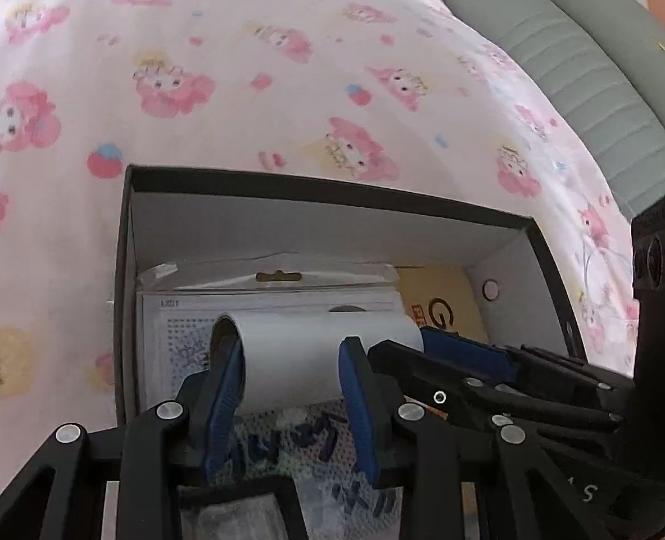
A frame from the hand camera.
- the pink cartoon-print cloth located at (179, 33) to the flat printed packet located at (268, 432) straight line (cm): 40
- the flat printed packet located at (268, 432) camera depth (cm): 16
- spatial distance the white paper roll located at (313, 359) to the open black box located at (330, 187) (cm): 9
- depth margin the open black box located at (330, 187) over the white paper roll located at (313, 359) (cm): 4
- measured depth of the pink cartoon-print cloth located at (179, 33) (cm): 29
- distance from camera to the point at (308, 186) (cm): 16
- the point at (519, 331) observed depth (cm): 28
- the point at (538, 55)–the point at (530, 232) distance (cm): 62
